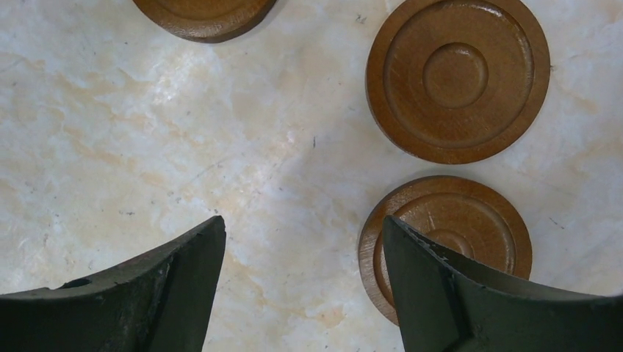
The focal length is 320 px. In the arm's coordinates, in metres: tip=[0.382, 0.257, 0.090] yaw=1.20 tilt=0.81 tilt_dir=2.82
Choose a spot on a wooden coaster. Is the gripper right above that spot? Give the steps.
Wooden coaster: pixel (470, 216)
Where the gripper would land: (310, 201)
Gap right in the picture ≈ 0.103 m
Gap up in the picture ≈ -0.007 m
Picture right, in the arm's axes = (cos(yaw), sin(yaw)) = (cos(1.20), sin(1.20)) = (0.362, 0.932)
Picture up, in the arm's axes = (-sin(yaw), cos(yaw)) = (-0.932, 0.362)
Move = gap right × picture right + gap up × picture up = 0.103 × (0.362, 0.932) + (-0.007) × (-0.932, 0.362) = (0.044, 0.093) m
Goal = tip + move = (0.382, 0.257) + (0.044, 0.093) = (0.426, 0.350) m
Distance to move = √(0.044² + 0.093²) = 0.103 m
Lined up (within 0.02 m)? 0.103 ≥ 0.02, so no
